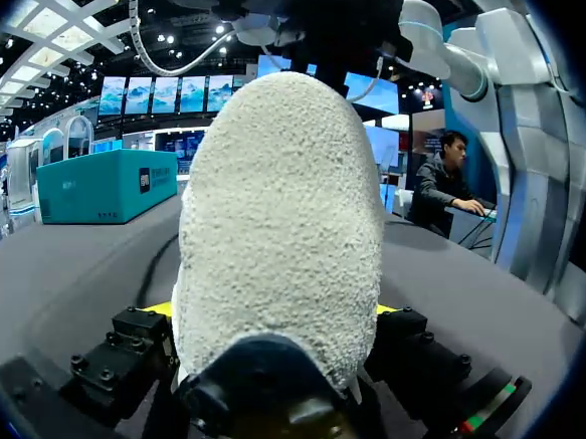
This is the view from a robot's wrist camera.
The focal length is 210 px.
farthest of the spot at x=129, y=222 and the spot at x=203, y=224:
The spot at x=129, y=222.
nearer of the spot at x=194, y=85 and the spot at x=153, y=187:
The spot at x=153, y=187.
camera range to the spot at x=270, y=110:
5.6 centimeters.
the spot at x=225, y=141 z-depth:
5.5 centimeters.
the spot at x=203, y=224 to the spot at x=194, y=85 straight line:
574.4 centimeters.
the spot at x=438, y=305 distance from lens:
15.1 centimeters.
the spot at x=129, y=222 to the spot at x=270, y=110 dist:
40.2 centimeters.
